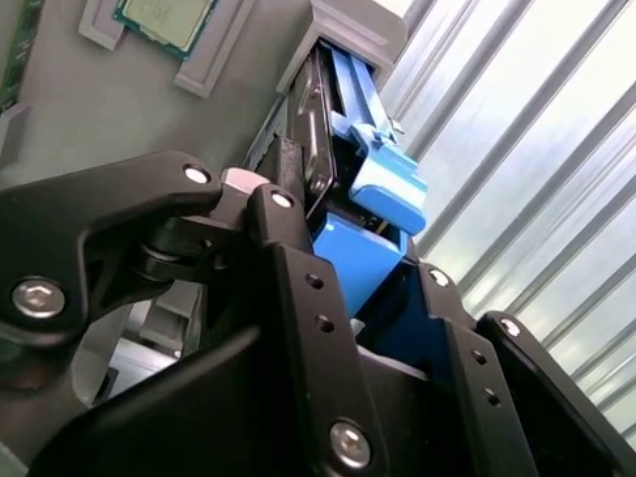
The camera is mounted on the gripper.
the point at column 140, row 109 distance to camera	26 cm
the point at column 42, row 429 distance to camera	6 cm
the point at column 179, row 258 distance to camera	11 cm
